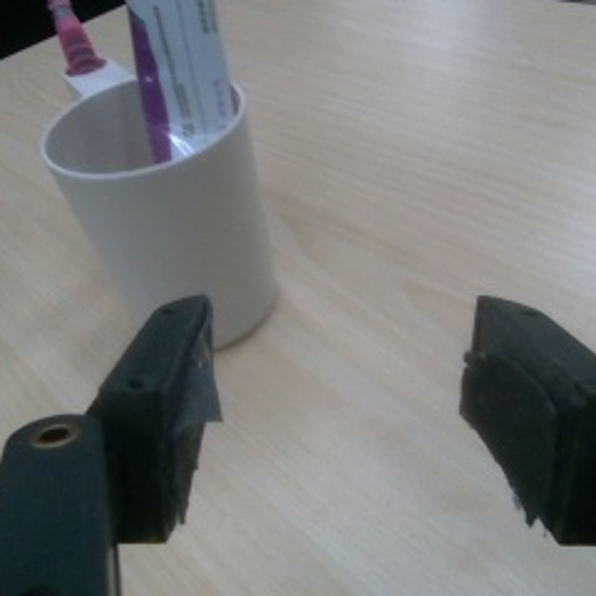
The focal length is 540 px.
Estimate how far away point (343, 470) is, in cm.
19.7
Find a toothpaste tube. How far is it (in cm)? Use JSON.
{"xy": [177, 45], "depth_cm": 19.5}
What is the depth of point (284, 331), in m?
0.246
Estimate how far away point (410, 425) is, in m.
0.205
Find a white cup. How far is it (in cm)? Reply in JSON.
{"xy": [170, 217], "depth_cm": 18.6}
